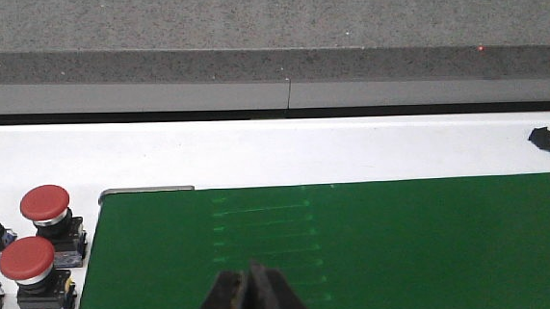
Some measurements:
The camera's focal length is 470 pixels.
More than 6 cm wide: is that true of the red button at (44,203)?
no
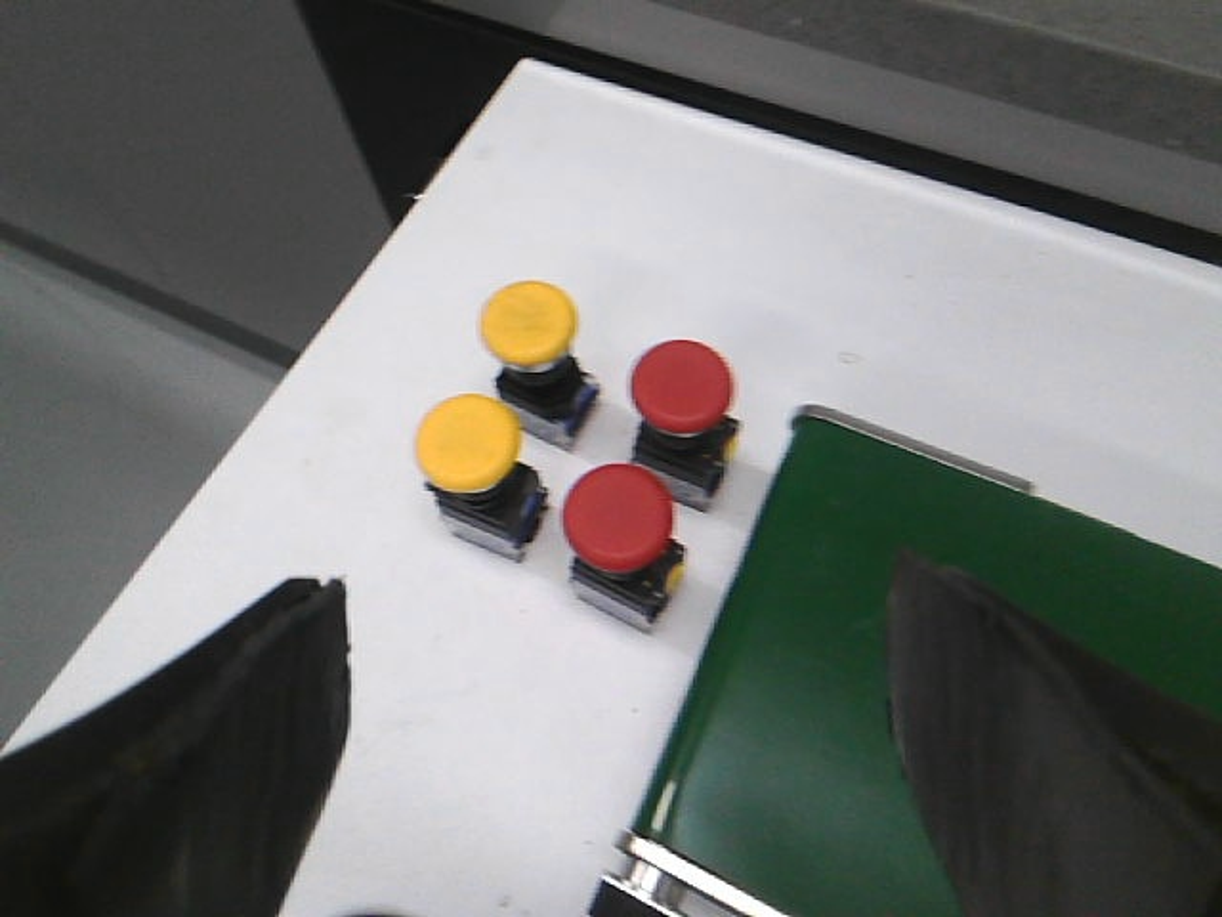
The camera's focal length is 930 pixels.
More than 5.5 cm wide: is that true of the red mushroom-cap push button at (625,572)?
no
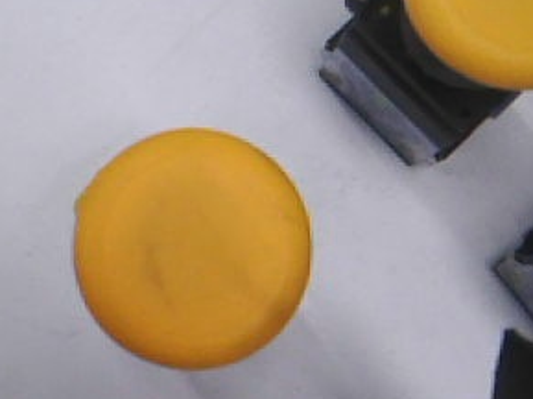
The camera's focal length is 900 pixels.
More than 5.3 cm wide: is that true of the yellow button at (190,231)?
no
